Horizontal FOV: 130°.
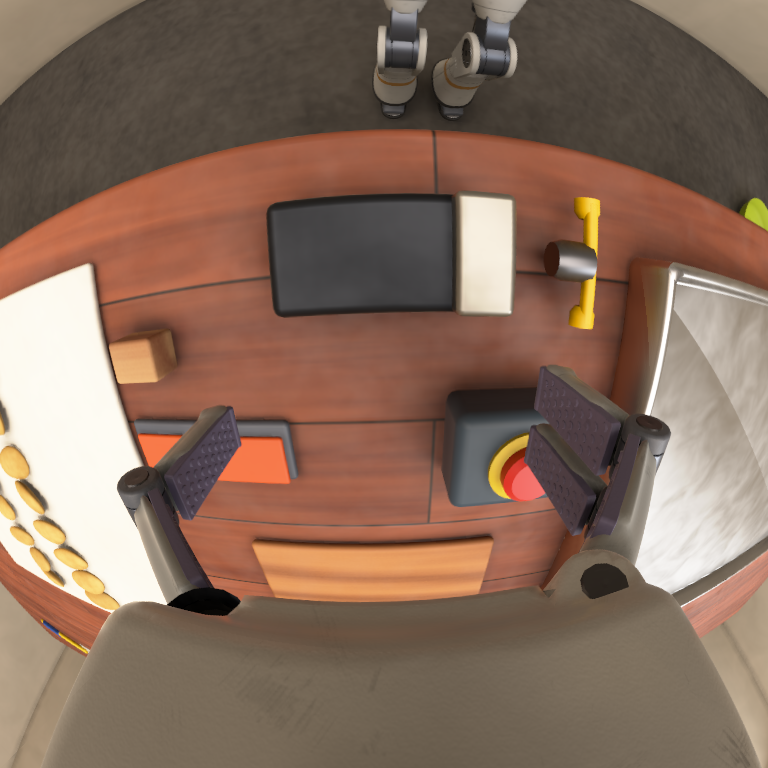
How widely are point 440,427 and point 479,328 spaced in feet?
0.240

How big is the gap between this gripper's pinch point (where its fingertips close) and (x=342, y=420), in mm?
103

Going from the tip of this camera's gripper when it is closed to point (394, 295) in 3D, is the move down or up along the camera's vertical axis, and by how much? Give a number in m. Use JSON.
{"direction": "up", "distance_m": 0.057}

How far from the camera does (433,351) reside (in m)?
0.210

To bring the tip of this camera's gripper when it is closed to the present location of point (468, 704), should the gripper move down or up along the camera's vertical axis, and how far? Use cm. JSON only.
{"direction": "down", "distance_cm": 1.6}

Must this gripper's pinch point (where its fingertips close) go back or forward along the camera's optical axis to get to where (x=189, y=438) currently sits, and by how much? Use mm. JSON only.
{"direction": "back", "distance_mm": 30}

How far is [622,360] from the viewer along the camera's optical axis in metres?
0.204

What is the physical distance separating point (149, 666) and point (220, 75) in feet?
4.307

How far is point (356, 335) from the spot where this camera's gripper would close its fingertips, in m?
0.090

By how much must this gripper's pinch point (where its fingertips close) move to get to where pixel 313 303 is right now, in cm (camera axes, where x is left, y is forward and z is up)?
(3.5, 2.9, 5.4)

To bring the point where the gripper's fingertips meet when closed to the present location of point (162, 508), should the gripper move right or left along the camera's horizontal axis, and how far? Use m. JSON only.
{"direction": "left", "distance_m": 0.057}

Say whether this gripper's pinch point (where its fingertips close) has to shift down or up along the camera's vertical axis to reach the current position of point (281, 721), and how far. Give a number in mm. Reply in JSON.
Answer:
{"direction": "down", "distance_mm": 17}

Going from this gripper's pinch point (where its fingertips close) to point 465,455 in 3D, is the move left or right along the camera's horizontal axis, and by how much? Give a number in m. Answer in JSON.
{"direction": "right", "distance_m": 0.046}

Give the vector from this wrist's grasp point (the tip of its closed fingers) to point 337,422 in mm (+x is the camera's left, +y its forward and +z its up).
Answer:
(32, 99, -11)

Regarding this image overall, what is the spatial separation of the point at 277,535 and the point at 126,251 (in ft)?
0.863

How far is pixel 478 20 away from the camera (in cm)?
34.0

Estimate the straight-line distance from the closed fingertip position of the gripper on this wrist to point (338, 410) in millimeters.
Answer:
100

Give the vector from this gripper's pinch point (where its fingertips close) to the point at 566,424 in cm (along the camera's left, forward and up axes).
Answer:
(-6.1, -2.7, 0.1)

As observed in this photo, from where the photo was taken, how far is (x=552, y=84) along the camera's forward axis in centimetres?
69.2

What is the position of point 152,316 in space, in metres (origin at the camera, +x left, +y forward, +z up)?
(0.163, 0.197, 0.048)
